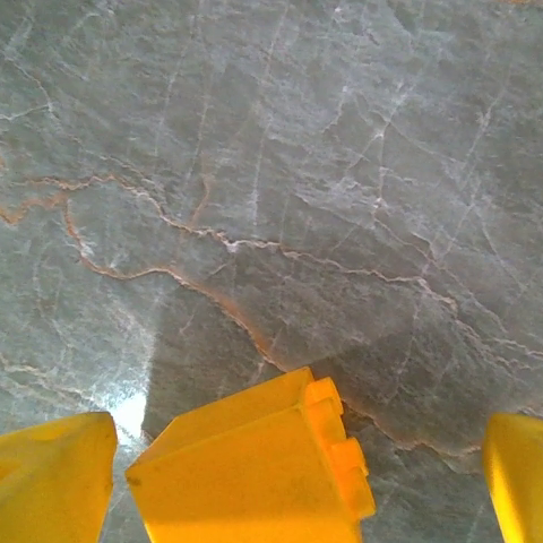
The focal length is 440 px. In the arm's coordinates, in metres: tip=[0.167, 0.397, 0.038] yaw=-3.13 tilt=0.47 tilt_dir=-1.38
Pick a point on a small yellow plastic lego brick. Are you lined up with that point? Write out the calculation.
Small yellow plastic lego brick: at (257, 466)
Going straight down, the gripper lands at: (300, 434)
Error right in the picture ≈ -0.008 m
Error up in the picture ≈ -0.003 m
Picture right, in the arm's axes = (cos(yaw), sin(yaw)) = (cos(-3.13), sin(-3.13)) = (-1.000, -0.012)
Picture up, in the arm's axes = (-sin(yaw), cos(yaw)) = (0.012, -1.000)
Move = error right × picture right + error up × picture up = -0.008 × (-1.000, -0.012) + (-0.003) × (0.012, -1.000) = (0.008, 0.003) m
Goal = tip + move = (0.167, 0.397) + (0.008, 0.003) = (0.175, 0.400) m
Length of the move = √(0.008² + 0.003²) = 0.009 m
Lined up (within 0.02 m)? 0.009 < 0.02, so yes
